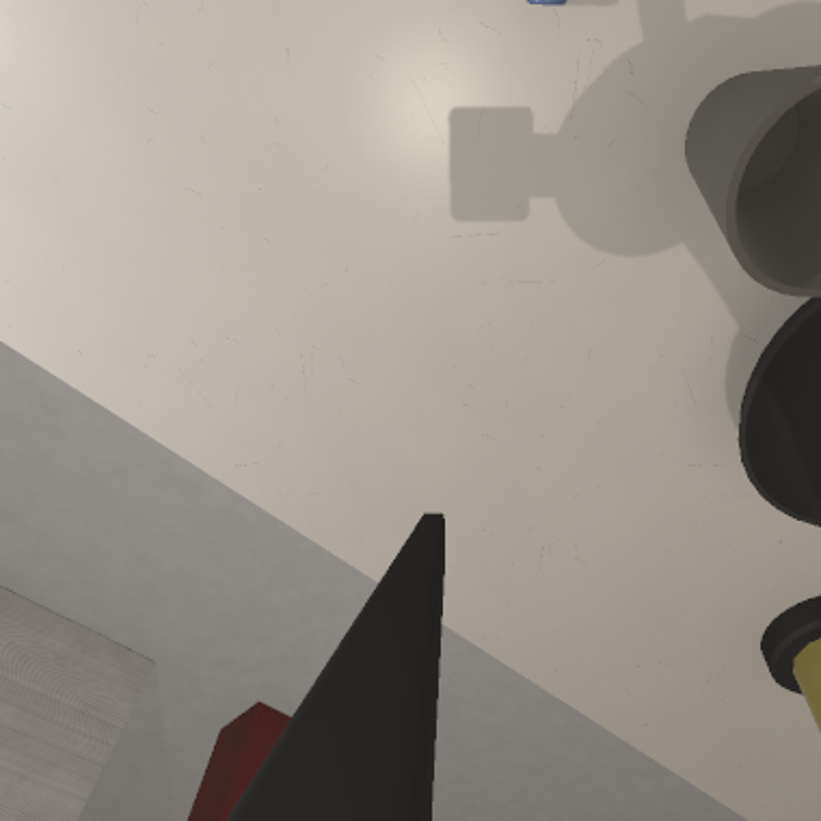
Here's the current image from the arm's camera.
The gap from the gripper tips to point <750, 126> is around 0.135 m.
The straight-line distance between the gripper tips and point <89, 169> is 0.284 m.
